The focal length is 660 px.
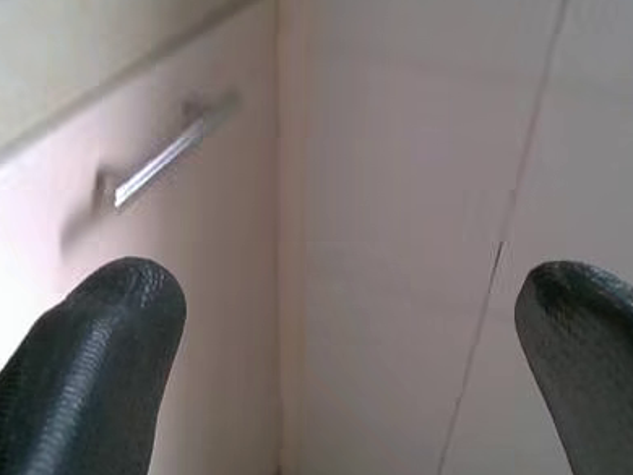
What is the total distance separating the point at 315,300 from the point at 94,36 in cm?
47.6

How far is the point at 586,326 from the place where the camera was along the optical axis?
8.3 centimetres

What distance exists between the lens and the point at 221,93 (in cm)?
48.4

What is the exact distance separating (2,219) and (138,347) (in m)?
0.27

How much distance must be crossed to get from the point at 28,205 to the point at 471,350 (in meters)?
0.51

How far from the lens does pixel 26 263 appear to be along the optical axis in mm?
342

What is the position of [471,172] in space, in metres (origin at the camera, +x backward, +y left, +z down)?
(-0.560, -0.132, -0.056)

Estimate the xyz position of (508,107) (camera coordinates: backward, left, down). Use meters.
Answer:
(-0.511, -0.150, -0.102)

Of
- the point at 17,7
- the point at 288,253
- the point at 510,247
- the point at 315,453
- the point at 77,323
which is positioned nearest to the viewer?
the point at 77,323

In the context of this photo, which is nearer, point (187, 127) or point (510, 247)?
point (187, 127)

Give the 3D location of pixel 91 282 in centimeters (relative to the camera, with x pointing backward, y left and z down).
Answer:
(-9.0, 3.1, 0.6)

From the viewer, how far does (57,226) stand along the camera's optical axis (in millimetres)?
356

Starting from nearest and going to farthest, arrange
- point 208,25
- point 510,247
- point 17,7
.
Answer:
point 17,7
point 208,25
point 510,247

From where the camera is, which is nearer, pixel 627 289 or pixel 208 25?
pixel 627 289

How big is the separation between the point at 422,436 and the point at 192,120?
540 mm

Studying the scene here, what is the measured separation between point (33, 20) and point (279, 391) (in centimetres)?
66.2

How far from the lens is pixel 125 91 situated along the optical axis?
1.237 feet

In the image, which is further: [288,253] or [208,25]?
[288,253]

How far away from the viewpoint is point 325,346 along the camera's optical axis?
0.80 meters

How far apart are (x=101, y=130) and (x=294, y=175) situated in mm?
295

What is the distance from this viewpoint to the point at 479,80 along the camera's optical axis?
1.662 feet

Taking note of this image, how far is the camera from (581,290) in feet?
0.28

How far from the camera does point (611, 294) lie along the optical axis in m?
0.08
